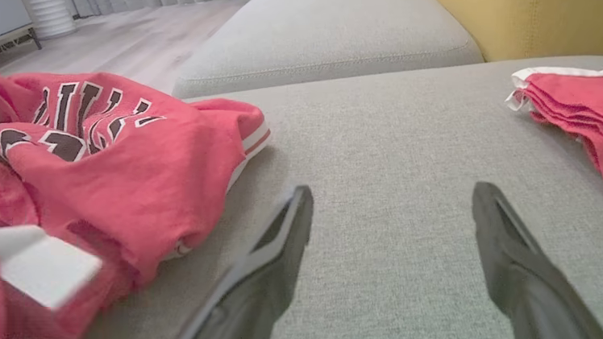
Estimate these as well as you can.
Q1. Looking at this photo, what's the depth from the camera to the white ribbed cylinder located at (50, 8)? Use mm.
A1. Roughly 3234 millimetres.

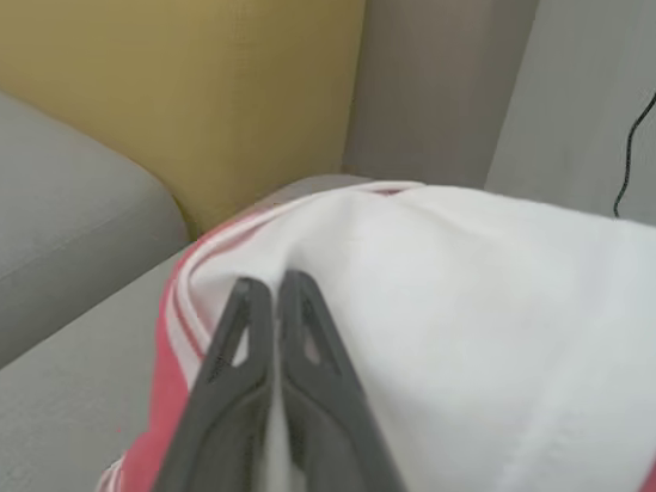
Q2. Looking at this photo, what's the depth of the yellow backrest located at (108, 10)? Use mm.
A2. Roughly 787 millimetres.

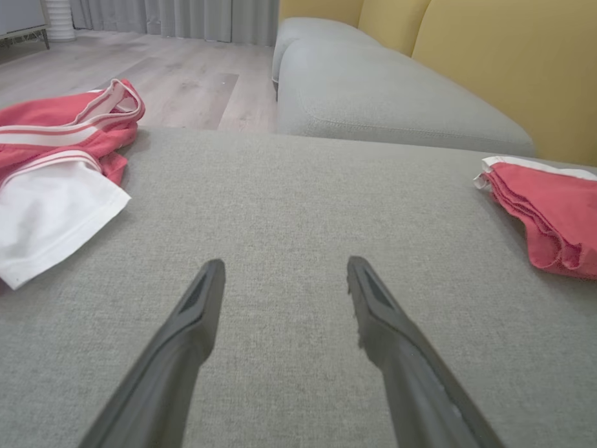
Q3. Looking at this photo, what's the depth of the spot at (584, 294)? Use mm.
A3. Roughly 244 millimetres.

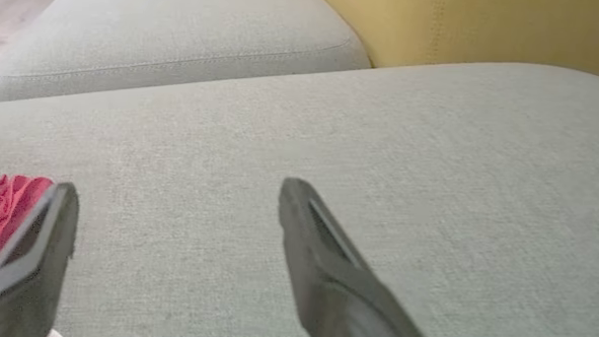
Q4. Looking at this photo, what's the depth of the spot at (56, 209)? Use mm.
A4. Roughly 92 millimetres.

